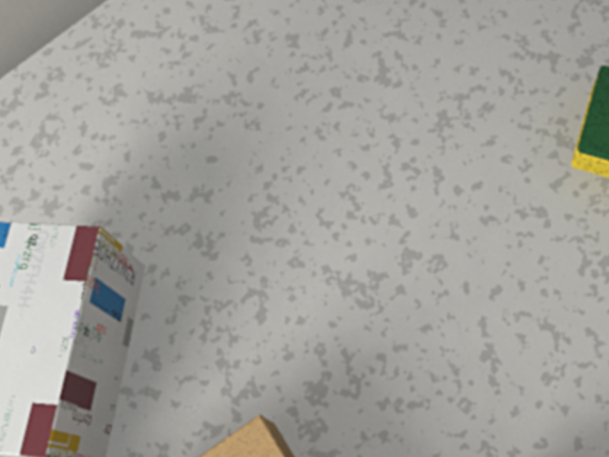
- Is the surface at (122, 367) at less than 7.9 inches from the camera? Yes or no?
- no
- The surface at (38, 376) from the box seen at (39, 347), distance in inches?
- 0.6 inches
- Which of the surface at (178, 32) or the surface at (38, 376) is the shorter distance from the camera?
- the surface at (38, 376)
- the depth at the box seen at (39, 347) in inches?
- 16.6 inches
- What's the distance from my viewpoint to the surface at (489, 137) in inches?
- 20.0 inches
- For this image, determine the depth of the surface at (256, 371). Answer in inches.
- 18.8 inches
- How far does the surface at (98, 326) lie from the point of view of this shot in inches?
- 17.6 inches
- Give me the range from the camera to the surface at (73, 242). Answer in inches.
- 17.3 inches
